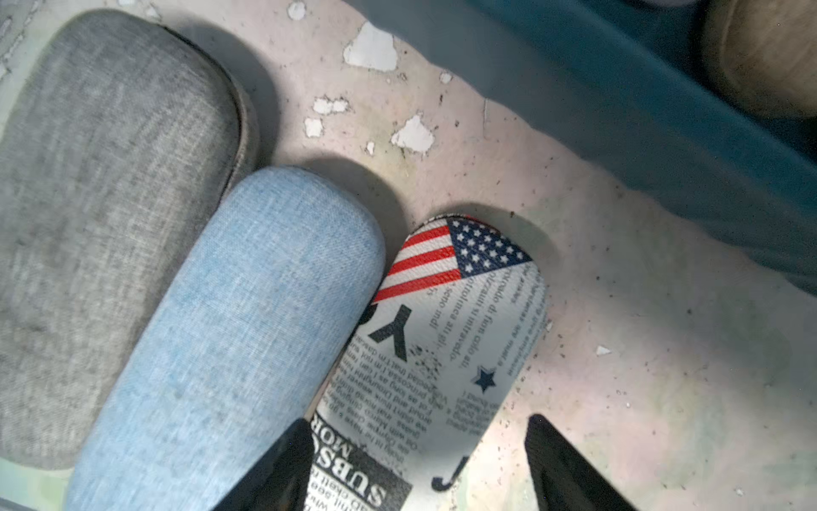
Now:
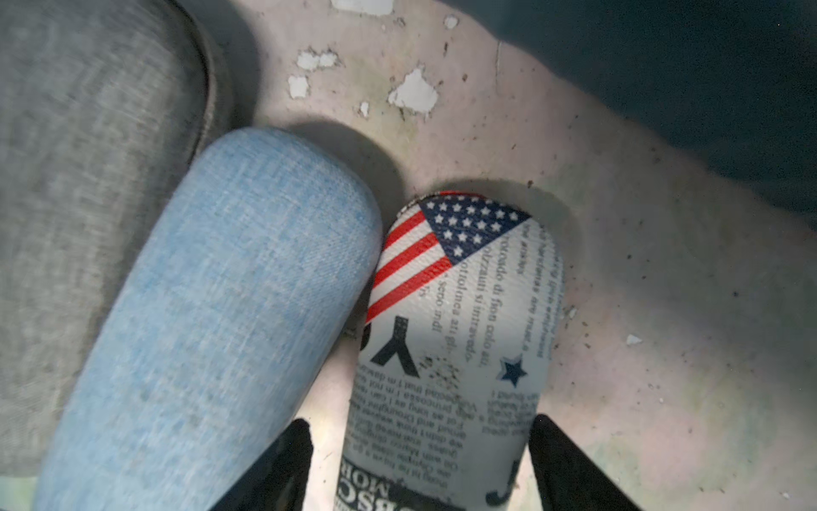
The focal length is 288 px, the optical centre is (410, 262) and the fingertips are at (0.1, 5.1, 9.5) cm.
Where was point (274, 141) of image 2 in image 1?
[297, 179]
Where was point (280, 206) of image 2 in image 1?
[301, 235]
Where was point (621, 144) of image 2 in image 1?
[590, 182]
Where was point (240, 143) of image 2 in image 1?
[268, 180]
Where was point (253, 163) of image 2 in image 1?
[279, 198]
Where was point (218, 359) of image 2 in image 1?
[244, 363]
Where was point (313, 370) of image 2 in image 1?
[324, 373]
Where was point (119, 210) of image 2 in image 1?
[164, 235]
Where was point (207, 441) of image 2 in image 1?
[231, 435]
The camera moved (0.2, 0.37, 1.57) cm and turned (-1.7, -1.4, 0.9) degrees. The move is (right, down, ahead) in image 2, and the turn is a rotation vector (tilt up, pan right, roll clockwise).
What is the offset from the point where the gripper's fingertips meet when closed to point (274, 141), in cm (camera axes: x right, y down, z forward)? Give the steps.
Same point in image 1: (297, 179)
Lens distortion: small
Without the rotation = (297, 179) rotated by (1.7, 1.4, -0.9) degrees = (303, 172)
Parallax in y = 172 − 141 = 31 px
Pixels from centre = 172 − 262 = -90 px
Depth = (focal length × move down − pixels from centre × move ahead) ÷ parallax = (288 × 0.37 − (-90) × 1.57) ÷ 31 = (106.56 − (-141.3)) ÷ 31 = 247.86 ÷ 31 = 8.0 cm
Right of the camera ≈ -3.8 cm
Down from the camera ≈ -3.1 cm
From the fingertips = (right, down, depth) − fingertips = (-3.8, -3.1, 8.0) − (0.1, 5.1, 9.5) = (-3.9, -8.2, -1.5) cm
If I closed now, would that point be between the fingertips? no
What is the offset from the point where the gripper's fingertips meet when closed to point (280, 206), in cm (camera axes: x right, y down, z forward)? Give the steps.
Same point in image 1: (301, 235)
Lens distortion: small
Without the rotation = (301, 235) rotated by (1.7, 1.4, -0.9) degrees = (308, 228)
Parallax in x = 308 − 280 = 28 px
Pixels from centre = 308 − 410 = -102 px
Depth = (focal length × move right − pixels from centre × move ahead) ÷ parallax = (288 × 0.2 − (-102) × 1.57) ÷ 28 = (57.6 − (-160.14)) ÷ 28 = 217.74 ÷ 28 = 7.8 cm
Right of the camera = (x − centre x) × depth ÷ focal length = (280 − 410) × 7.8 ÷ 288 = -3.5 cm
Down from the camera = (y − centre y) × depth ÷ focal length = (206 − 262) × 7.8 ÷ 288 = -1.5 cm
From the fingertips = (right, down, depth) − fingertips = (-3.5, -1.5, 7.8) − (0.1, 5.1, 9.5) = (-3.6, -6.6, -1.7) cm
If I closed now, would that point be between the fingertips? no
